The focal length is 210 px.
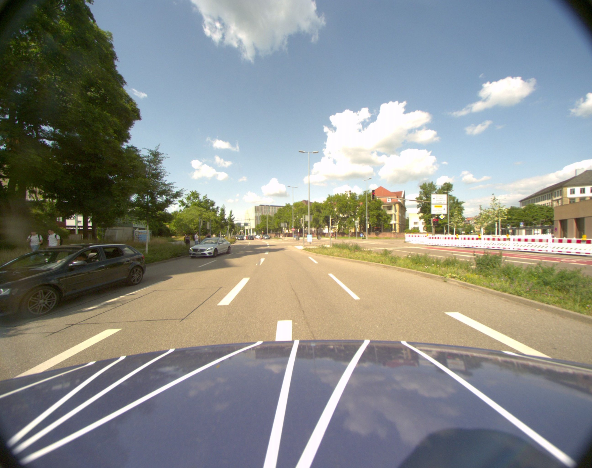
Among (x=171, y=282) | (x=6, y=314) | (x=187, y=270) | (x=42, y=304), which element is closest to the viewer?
(x=6, y=314)

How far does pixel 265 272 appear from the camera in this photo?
30.6ft

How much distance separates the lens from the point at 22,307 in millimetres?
4049

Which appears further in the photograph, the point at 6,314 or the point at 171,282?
the point at 171,282

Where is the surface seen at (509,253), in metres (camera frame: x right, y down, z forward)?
(14.88, 1.23, 14.56)

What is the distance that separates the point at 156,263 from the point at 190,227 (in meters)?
36.5

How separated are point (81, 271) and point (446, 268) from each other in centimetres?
1100

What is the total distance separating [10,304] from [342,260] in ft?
35.8

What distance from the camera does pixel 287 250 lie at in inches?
804

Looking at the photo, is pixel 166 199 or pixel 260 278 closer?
pixel 260 278

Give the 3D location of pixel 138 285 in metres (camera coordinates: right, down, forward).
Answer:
(-5.35, 1.65, 7.03)

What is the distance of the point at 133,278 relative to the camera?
22.4 feet

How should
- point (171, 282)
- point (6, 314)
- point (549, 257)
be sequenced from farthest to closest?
point (549, 257), point (171, 282), point (6, 314)

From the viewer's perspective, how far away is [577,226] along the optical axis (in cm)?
2261

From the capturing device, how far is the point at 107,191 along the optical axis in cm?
1666

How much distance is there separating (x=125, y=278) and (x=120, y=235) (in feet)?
80.0

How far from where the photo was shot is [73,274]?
5029mm

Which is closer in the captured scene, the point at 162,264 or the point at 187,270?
the point at 187,270

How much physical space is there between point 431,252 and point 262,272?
548 inches

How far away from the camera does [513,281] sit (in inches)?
219

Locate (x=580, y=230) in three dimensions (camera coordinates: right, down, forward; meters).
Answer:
(30.23, -0.67, 22.16)

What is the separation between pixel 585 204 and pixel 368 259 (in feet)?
88.8

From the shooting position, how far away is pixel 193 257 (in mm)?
14440
